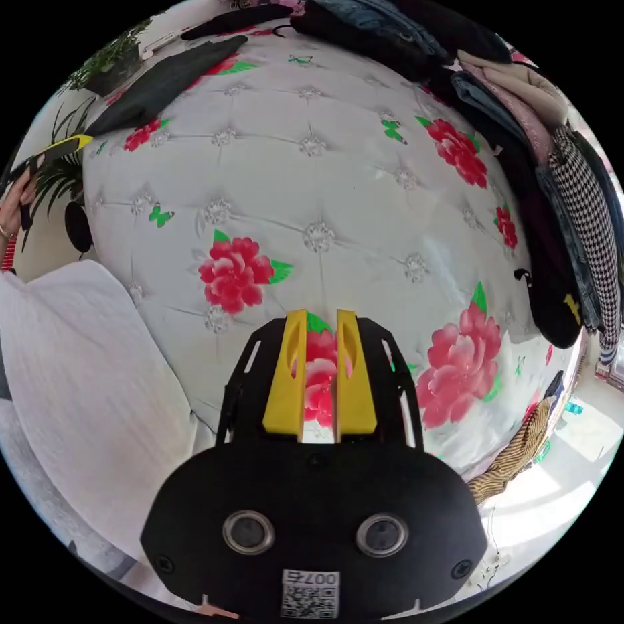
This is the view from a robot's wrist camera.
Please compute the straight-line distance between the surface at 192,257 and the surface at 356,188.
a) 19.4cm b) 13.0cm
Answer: a) 19.4cm
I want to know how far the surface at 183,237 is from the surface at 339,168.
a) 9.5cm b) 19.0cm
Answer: b) 19.0cm
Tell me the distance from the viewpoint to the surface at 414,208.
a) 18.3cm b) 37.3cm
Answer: a) 18.3cm
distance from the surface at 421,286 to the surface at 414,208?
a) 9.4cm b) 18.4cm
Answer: a) 9.4cm
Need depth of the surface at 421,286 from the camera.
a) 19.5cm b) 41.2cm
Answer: a) 19.5cm
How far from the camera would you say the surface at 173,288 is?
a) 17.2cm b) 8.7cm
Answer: a) 17.2cm
